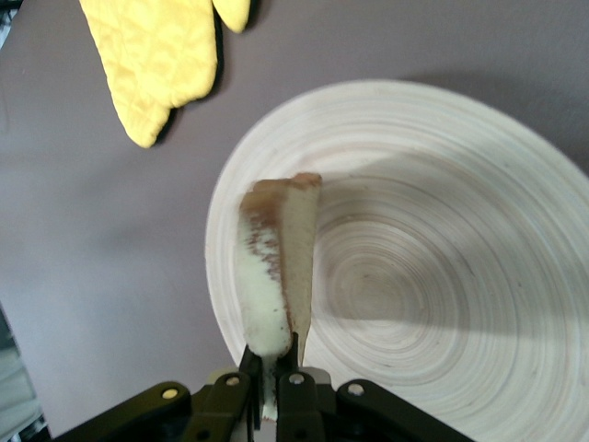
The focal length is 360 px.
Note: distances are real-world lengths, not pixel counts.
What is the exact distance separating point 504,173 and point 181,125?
0.303 m

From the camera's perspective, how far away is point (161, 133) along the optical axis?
1.283 feet

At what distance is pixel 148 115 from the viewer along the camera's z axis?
0.368 meters

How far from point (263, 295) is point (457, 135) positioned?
12.6 cm

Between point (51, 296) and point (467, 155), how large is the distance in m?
0.912

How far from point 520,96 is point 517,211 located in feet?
0.210

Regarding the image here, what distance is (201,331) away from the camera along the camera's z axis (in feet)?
1.449

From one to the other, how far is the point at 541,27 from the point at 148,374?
639 millimetres

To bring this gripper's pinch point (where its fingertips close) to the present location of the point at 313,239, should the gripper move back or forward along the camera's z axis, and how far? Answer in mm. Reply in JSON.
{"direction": "forward", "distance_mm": 36}

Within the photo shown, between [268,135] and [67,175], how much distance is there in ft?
1.599

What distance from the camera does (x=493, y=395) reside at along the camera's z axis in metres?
0.213

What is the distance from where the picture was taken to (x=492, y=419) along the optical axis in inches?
8.48

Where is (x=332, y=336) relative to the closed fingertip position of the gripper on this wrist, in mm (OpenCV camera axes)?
(40, 32, 123)

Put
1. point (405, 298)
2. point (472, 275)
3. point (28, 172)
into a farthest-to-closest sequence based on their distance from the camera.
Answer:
point (28, 172)
point (405, 298)
point (472, 275)

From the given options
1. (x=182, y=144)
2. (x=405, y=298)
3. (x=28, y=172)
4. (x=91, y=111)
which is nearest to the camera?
(x=405, y=298)

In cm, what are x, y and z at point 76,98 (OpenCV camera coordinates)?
(-30.8, -17.3, 49.5)

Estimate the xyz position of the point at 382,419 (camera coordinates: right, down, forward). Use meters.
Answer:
(0.023, 0.053, 0.096)

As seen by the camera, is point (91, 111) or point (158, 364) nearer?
point (91, 111)

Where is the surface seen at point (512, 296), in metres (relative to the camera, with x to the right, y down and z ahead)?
(0.119, 0.041, 0.194)

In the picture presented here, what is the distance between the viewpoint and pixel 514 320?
0.196 metres

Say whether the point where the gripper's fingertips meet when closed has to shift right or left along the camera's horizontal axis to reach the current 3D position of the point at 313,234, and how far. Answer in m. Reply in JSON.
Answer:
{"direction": "right", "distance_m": 0.020}

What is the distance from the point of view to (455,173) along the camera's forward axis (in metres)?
0.191

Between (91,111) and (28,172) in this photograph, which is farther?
(28,172)

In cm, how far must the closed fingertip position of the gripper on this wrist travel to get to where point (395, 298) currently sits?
12.1

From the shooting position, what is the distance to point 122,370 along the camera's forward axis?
25.15 inches

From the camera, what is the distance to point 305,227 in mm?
175

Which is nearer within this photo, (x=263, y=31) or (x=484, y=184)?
(x=484, y=184)
